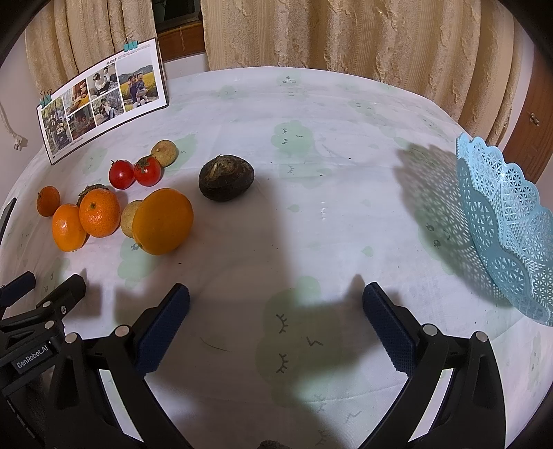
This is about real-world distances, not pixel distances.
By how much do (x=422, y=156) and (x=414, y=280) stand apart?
0.166m

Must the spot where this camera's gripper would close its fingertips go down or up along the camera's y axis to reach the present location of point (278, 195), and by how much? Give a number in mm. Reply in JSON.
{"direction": "up", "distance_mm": 60}

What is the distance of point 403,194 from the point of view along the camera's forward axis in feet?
0.518

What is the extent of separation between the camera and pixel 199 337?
98mm

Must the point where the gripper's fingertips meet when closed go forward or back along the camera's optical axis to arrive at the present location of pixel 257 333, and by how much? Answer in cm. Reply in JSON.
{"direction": "back", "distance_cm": 2.9}

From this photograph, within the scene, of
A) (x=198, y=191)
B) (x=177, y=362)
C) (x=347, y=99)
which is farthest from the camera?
(x=347, y=99)

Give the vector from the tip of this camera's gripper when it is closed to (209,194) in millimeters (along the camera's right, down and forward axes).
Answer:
(-47, -60, 16)

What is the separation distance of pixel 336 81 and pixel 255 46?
31.3 centimetres

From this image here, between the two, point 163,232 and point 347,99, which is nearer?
point 163,232

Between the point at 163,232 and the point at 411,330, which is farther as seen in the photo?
the point at 163,232

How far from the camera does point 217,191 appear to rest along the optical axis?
143mm

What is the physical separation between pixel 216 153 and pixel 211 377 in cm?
18.4

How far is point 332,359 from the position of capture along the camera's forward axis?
91mm

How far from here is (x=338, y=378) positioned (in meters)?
0.084

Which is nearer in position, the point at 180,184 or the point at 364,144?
the point at 180,184

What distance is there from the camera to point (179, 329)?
0.100 m

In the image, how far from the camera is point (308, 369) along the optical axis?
8.9 cm

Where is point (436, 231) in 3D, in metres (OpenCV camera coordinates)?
(0.130, 0.004, 0.135)

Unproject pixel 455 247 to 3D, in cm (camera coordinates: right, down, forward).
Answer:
(14.6, 1.7, 12.5)

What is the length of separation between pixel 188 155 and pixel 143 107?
0.703ft

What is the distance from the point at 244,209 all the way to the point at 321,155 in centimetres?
9.2

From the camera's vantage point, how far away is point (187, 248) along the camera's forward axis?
0.131 m

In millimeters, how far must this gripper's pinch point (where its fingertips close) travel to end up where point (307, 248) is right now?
30

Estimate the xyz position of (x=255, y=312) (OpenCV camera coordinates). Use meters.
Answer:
(-0.010, 0.046, 0.107)

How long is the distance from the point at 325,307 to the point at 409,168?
169mm

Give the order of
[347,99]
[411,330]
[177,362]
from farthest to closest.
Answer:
1. [347,99]
2. [177,362]
3. [411,330]

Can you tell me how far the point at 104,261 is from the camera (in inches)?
4.87
